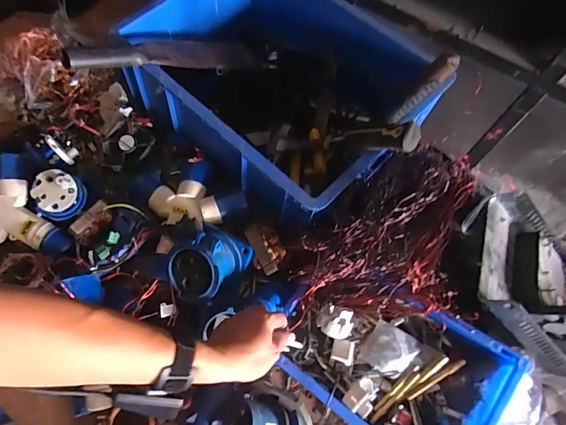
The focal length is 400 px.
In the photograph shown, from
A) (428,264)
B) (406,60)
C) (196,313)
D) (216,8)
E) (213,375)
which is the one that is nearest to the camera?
(213,375)

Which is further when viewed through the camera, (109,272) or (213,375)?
(109,272)

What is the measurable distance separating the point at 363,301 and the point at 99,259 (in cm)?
41.7

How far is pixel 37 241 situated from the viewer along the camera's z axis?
60.2 centimetres

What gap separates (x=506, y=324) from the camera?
22.07 inches

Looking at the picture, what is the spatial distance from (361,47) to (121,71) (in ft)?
1.533

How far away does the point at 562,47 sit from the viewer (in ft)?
2.184

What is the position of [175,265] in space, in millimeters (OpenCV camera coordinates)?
(-164, 81, 580)

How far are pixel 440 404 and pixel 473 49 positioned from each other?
0.576 meters

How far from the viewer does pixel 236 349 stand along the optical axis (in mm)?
405

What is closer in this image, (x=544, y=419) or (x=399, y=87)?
(x=544, y=419)

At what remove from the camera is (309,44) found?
32.44 inches

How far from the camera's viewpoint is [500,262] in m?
0.608

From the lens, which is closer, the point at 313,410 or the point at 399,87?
the point at 313,410

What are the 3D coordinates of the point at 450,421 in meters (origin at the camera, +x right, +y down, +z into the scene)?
(0.224, 0.283, 0.558)

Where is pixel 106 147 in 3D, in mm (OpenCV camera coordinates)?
(-333, -123, 716)

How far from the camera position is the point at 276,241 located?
62.8 cm

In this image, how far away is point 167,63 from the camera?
0.635 meters

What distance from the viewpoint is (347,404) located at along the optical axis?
53.6 cm

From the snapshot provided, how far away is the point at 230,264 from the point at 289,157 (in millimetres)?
233

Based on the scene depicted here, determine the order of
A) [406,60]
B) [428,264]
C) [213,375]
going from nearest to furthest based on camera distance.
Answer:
[213,375], [428,264], [406,60]

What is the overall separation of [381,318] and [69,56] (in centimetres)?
58.8

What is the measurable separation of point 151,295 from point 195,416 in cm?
18.4
